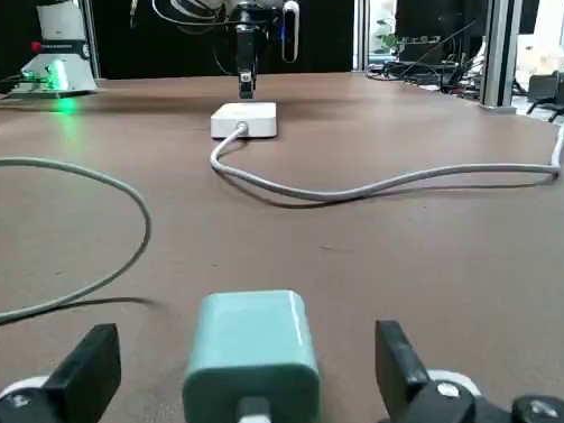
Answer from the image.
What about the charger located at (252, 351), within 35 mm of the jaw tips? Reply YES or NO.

YES

